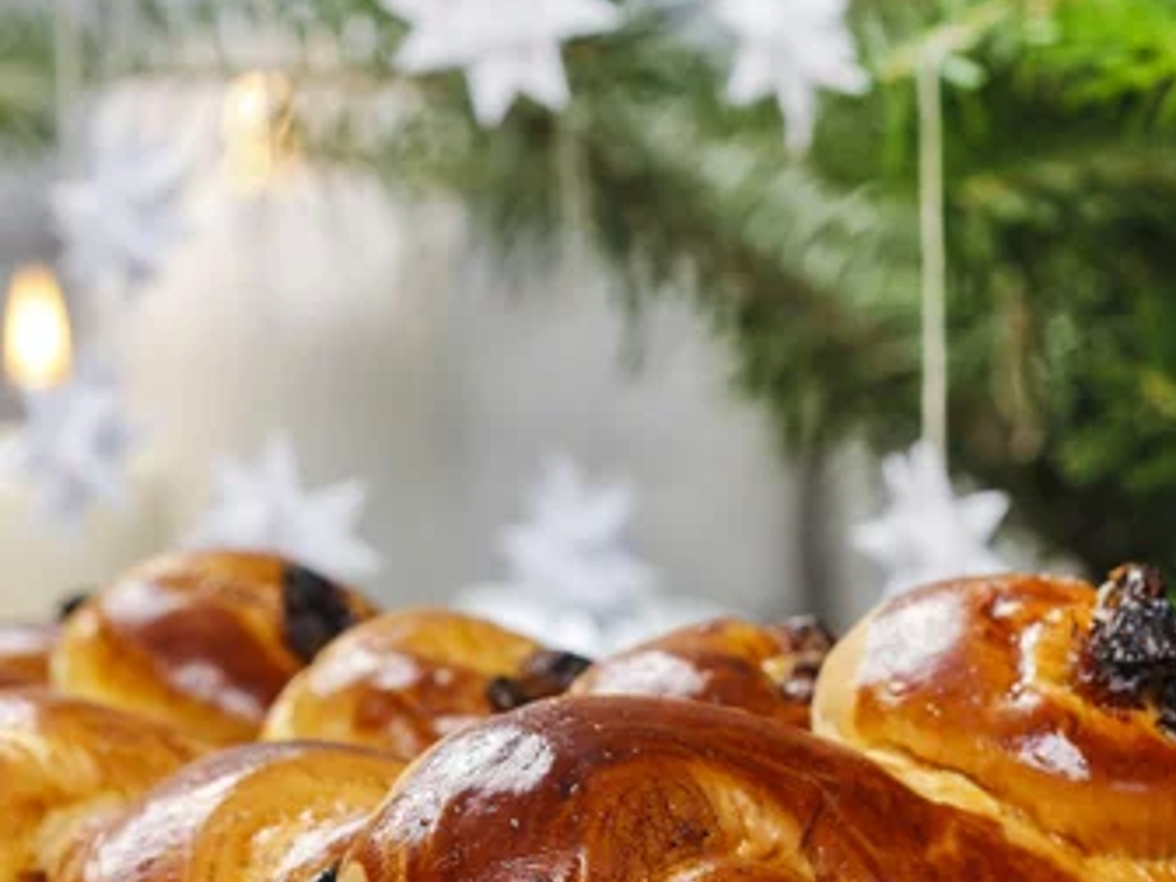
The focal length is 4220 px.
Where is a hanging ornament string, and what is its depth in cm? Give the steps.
Pixel: (932, 260)
Opposite edges: (929, 57), (943, 460)
Apparent size = sqrt((943 - 929)^2 + (460 - 57)^2) = 403 px
Actual size: about 6.1 cm
Depth = focal length * actual size / apparent size = 4220 * 6.1 / 403 = 63.9 cm
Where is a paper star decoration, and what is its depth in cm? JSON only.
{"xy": [789, 26], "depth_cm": 64.3}
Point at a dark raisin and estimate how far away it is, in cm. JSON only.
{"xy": [1156, 656], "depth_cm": 48.0}
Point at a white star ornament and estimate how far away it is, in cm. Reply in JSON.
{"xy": [498, 5], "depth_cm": 65.2}
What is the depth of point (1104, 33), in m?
0.609
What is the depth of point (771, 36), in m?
0.645
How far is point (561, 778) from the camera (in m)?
0.453
